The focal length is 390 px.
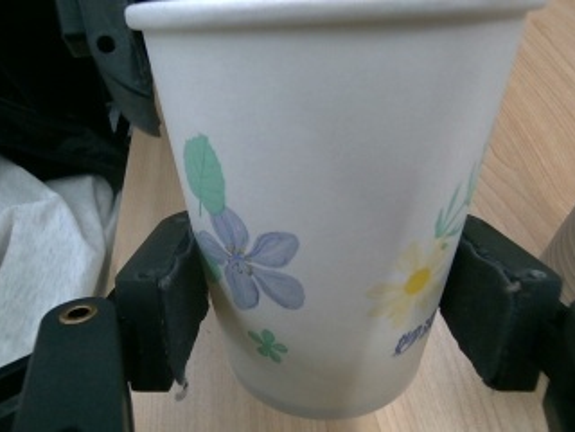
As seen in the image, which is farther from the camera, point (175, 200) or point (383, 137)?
point (175, 200)

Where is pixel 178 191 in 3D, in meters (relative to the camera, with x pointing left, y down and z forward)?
(0.076, -0.017, 0.274)

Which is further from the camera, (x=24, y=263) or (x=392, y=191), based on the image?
(x=24, y=263)

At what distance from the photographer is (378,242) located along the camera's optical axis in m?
0.062

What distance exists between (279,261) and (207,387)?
0.151m

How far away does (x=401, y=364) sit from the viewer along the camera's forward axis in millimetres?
85

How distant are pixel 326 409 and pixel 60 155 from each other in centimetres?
29.4

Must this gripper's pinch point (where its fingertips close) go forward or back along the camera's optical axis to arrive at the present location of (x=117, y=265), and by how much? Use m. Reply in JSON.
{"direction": "forward", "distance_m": 0.132}

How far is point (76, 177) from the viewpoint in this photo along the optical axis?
30.3cm

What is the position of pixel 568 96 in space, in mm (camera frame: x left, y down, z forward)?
(-196, -83, 271)

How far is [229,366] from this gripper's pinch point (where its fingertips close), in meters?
0.115

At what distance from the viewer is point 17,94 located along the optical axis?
0.906 feet

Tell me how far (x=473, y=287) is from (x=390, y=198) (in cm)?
3.3

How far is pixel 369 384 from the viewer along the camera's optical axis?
0.083 metres

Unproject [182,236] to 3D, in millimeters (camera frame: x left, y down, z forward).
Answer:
(22, 4, 80)

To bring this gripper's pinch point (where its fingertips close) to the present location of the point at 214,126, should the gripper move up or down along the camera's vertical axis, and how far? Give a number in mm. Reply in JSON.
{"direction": "up", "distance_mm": 19}

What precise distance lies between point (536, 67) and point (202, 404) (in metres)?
0.324

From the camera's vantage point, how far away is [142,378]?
0.070 m

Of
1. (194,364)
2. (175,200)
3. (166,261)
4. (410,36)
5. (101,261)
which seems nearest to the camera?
(410,36)

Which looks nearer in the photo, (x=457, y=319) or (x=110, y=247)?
(x=457, y=319)

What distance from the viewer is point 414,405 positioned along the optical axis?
0.565ft

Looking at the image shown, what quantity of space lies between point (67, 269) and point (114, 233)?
0.168 ft

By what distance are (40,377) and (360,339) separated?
2.06 inches

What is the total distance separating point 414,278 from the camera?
7.0 cm

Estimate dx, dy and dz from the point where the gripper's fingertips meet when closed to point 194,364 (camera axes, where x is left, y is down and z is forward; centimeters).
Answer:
(5.6, 6.9, 8.6)

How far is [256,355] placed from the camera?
83mm

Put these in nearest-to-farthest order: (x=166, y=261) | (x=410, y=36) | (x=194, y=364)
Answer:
1. (x=410, y=36)
2. (x=166, y=261)
3. (x=194, y=364)
